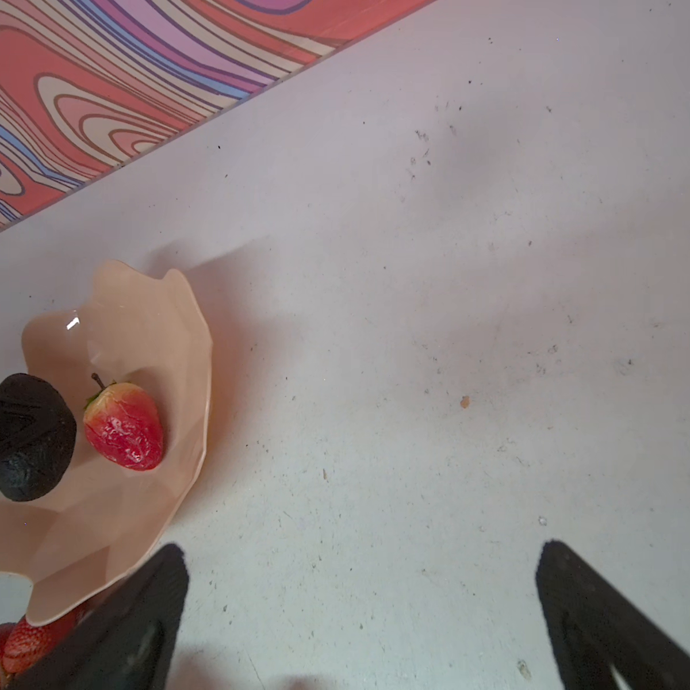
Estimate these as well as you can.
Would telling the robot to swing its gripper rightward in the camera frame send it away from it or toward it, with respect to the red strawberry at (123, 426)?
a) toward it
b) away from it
b)
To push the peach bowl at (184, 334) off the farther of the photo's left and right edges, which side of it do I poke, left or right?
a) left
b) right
a)
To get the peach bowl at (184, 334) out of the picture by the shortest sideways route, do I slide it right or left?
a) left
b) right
a)
